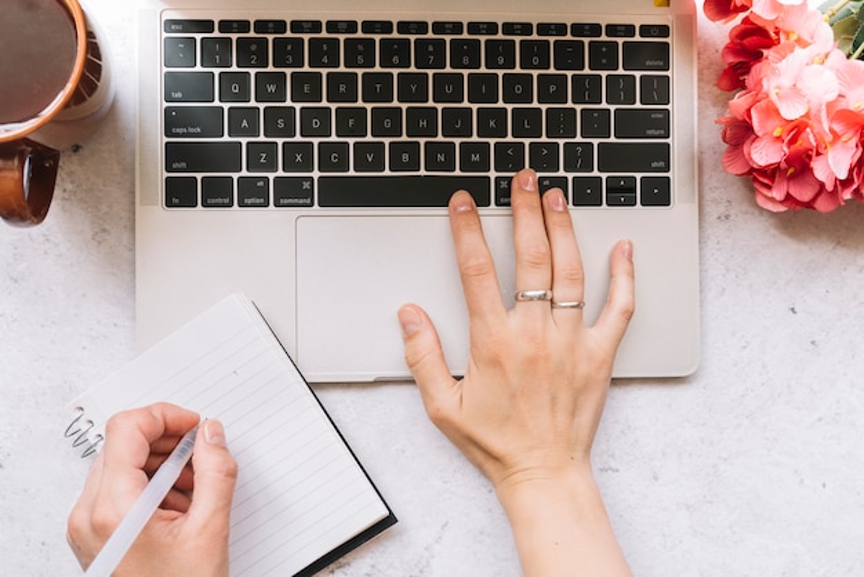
The estimated distance from the shift key at pixel (203, 156) to the laptop keyboard at pixel (416, 113) is 118 mm.
The estimated distance from the function key row at pixel (413, 28) to the keyboard key at pixel (399, 191) is 90 mm.
The depth of the keyboard key at pixel (399, 191) is 588 mm.
